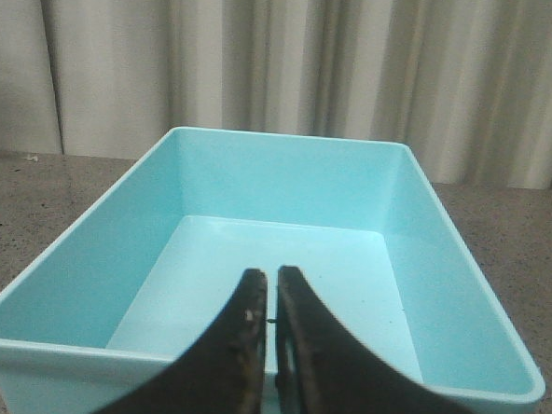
Prompt: Estimate the camera's range to the surface at (417, 93).
Response: 0.629 m.

Prompt: Is the surface at (484, 109) in excess of 1.3 m from the lens?
Response: No.

Prompt: Is the surface at (109, 369) out past 0.076 m from the camera?
Response: Yes.

Prompt: Roughly how far is the blue box @ (84, 295) from the surface at (417, 93) in the actual scene?
Response: 0.509 m.

Prompt: how far away is the blue box @ (84, 295) from the camera in this shot
Response: 0.284 m.

Prompt: what is distance of the surface at (503, 215) to the camera
Response: 0.551 m.

Prompt: Quick sanity check: the surface at (549, 12) more than 0.24 m out from the camera?
Response: Yes.

Prompt: Need depth of the surface at (44, 22) from the camera.
Response: 0.580 m.

